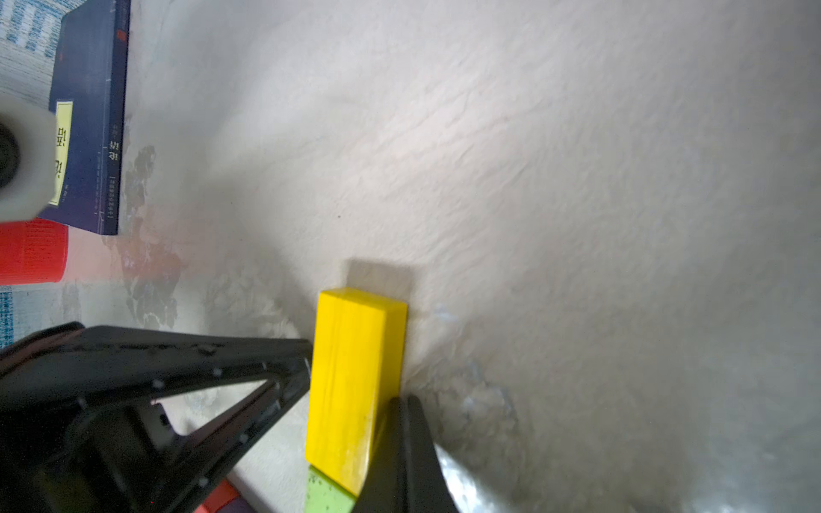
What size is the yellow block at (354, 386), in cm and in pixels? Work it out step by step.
Actual size ≈ 6.7 cm
Edge pixels: (344, 487), (364, 292)
Size in pixels = sqrt((364 - 344)^2 + (487 - 292)^2) = 196 px
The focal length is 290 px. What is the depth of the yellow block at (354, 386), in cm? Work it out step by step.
Distance = focal length * actual size / size in pixels = 290 * 6.7 / 196 = 9.9 cm
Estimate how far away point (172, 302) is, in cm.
19.2
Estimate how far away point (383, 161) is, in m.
0.104
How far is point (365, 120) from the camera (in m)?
0.107
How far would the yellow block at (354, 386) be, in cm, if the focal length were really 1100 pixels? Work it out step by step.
Distance = focal length * actual size / size in pixels = 1100 * 6.7 / 196 = 37.6 cm
